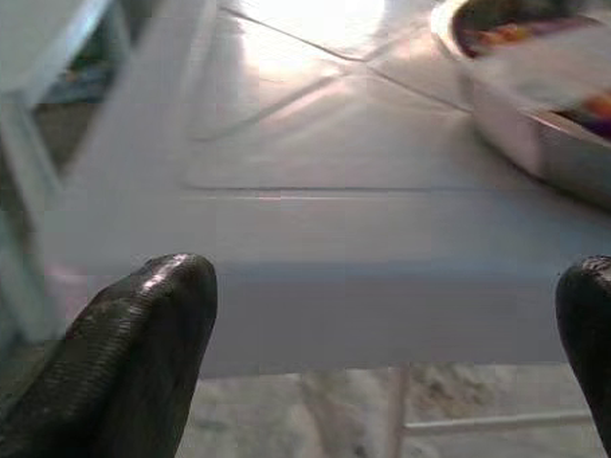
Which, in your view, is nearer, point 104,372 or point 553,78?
point 104,372

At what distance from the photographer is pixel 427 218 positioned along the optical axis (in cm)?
15.9

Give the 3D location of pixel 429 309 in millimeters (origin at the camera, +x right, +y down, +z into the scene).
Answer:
(34, 22, 147)

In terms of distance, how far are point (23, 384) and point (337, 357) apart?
0.341ft

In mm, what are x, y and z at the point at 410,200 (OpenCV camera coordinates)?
(32, -9, 166)

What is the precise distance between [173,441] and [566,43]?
18.7 centimetres

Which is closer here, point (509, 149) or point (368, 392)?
point (509, 149)

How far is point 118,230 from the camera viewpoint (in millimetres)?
156

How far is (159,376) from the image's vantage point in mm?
75

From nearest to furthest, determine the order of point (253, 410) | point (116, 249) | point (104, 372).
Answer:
point (104, 372) → point (116, 249) → point (253, 410)

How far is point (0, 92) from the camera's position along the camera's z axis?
2.756 feet

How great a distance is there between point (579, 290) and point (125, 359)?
7.3 centimetres

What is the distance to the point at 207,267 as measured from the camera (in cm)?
10.1

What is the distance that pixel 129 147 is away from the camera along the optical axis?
19.1cm

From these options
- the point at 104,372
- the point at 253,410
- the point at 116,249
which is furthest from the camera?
the point at 253,410

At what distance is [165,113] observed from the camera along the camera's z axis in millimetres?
209

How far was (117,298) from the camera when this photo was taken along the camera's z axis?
7.7 cm

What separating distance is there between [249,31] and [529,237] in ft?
0.610

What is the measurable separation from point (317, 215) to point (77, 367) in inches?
4.04

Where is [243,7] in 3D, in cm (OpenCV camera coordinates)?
(-3.4, -12.2, 31.1)

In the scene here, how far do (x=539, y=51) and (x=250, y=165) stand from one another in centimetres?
10.8

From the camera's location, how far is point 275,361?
15.9 centimetres
